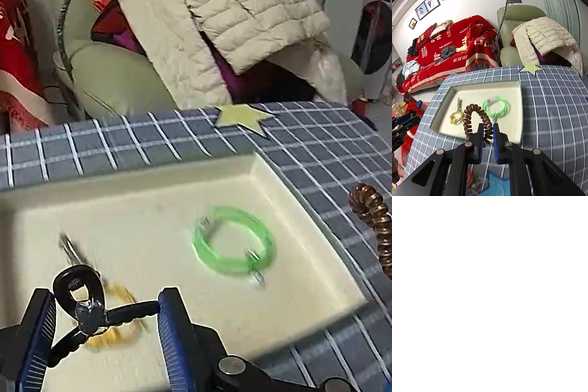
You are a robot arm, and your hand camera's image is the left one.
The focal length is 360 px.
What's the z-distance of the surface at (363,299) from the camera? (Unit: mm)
About 274 millimetres from the camera.
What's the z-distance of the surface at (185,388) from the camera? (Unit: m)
0.071 metres or so.
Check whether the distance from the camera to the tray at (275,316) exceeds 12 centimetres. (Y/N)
Y.
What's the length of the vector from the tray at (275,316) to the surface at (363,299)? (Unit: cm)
About 8.0 centimetres apart.
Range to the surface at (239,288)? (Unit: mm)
About 299 millimetres from the camera.
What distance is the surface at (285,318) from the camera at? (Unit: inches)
Approximately 11.2 inches.
